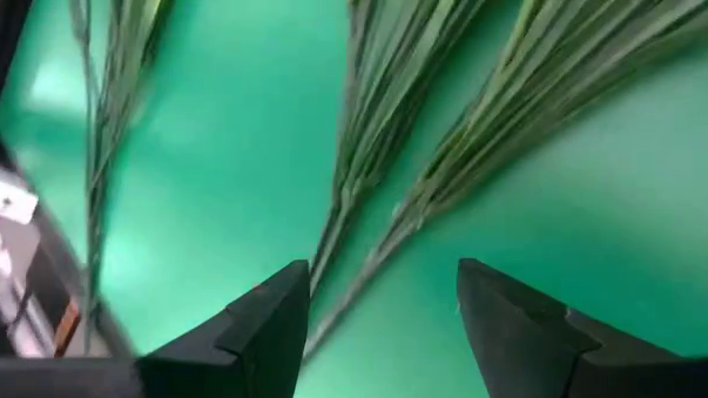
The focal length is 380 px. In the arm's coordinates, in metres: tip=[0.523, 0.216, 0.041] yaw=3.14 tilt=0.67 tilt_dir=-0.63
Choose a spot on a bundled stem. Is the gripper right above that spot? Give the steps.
Bundled stem: at (582, 45)
Spot straight below the gripper: (432, 261)
Gap right in the picture ~ 0.048 m
Gap up in the picture ~ 0.066 m
Picture right, in the arm's axes = (cos(yaw), sin(yaw)) = (cos(3.14), sin(3.14)) = (-1.000, 0.002)
Picture up, in the arm's axes = (-sin(yaw), cos(yaw)) = (-0.002, -1.000)
Move = gap right * picture right + gap up * picture up = 0.048 * (-1.000, 0.002) + 0.066 * (-0.002, -1.000) = (-0.048, -0.066) m
Target = tip + move = (0.523, 0.216) + (-0.048, -0.066) = (0.475, 0.150) m
Distance to move = sqrt((-0.048)**2 + (-0.066)**2) = 0.082 m
Lined up (within 0.02 m)? 0.082 >= 0.02, so no
